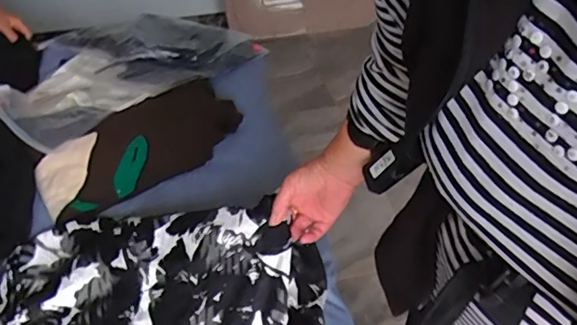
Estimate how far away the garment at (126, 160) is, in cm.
97.0
